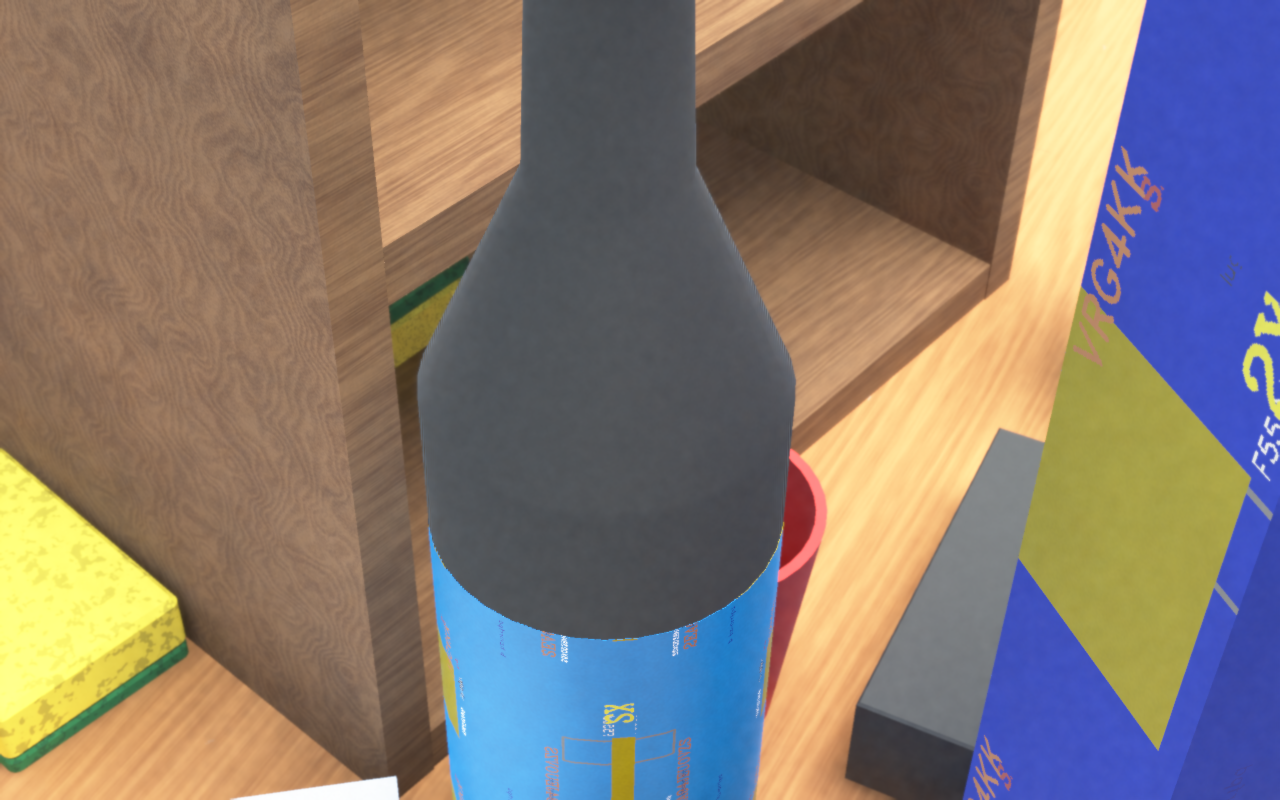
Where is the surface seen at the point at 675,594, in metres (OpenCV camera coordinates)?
(0.007, 0.038, 0.361)

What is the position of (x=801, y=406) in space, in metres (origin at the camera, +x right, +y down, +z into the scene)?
(0.054, 0.002, 0.615)

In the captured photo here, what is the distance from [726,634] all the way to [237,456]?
150 millimetres

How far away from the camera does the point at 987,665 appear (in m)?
0.51

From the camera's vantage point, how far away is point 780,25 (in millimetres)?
482

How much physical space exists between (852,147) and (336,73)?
357 mm

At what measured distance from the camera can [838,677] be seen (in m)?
0.55

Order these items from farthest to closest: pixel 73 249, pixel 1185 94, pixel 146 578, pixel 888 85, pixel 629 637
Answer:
1. pixel 888 85
2. pixel 146 578
3. pixel 73 249
4. pixel 629 637
5. pixel 1185 94

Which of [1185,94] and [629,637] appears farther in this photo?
[629,637]

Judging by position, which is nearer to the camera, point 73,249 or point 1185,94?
point 1185,94

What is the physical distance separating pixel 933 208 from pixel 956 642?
21.3cm

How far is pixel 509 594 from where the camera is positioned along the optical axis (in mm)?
364

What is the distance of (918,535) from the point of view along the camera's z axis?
0.59 metres

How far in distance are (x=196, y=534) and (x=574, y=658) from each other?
0.18 metres

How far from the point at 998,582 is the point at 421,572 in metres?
0.17

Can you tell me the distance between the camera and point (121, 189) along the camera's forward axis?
431 mm

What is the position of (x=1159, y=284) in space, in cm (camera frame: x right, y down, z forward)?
(8.1, -1.8, 28.7)

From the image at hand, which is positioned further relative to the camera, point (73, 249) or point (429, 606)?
point (429, 606)

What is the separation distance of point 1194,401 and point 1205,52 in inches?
2.17

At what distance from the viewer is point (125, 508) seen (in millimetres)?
537

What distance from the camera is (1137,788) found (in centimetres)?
33.2

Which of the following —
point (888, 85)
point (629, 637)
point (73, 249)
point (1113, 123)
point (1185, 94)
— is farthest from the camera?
point (1113, 123)

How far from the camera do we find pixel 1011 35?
61.3 centimetres
